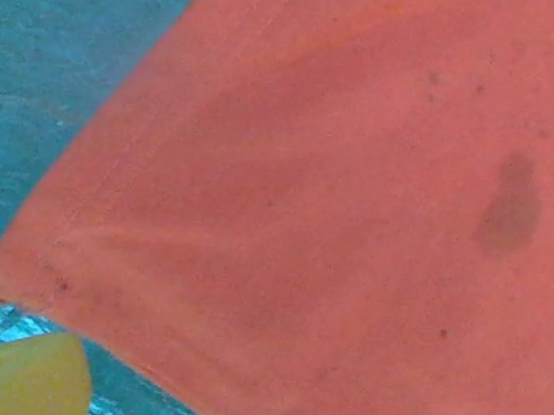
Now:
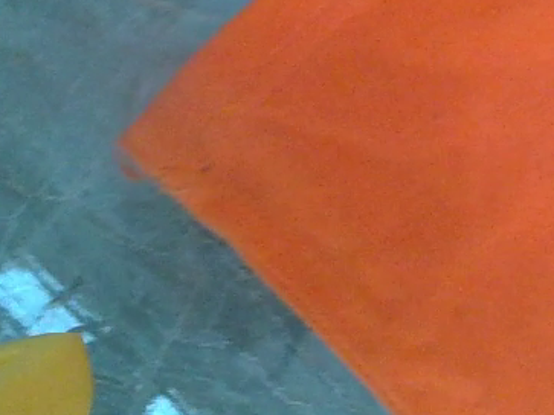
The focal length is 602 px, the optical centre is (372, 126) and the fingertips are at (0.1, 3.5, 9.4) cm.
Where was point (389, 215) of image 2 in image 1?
[242, 298]
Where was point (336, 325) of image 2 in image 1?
[209, 403]
